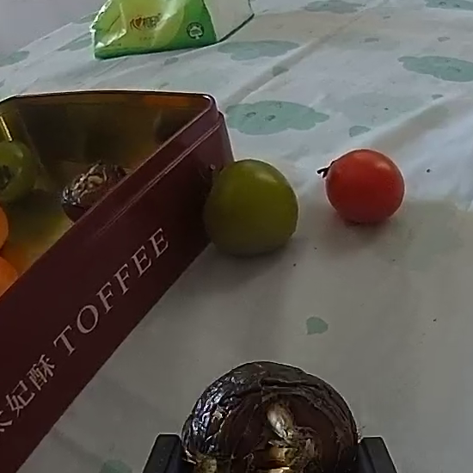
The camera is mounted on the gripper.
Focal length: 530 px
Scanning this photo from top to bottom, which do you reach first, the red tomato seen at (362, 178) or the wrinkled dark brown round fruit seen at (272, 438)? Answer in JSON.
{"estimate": "the red tomato"}
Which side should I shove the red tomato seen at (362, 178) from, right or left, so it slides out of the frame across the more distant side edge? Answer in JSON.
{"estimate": "right"}
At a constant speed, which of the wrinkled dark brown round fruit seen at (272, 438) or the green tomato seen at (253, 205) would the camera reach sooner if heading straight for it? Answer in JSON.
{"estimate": "the wrinkled dark brown round fruit"}
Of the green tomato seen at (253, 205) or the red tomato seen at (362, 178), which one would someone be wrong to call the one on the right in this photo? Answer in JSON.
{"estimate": "the green tomato"}
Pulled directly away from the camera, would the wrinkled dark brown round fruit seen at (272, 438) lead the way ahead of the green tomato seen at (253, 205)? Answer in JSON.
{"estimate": "no"}
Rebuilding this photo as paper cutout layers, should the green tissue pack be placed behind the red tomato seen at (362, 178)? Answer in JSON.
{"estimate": "yes"}
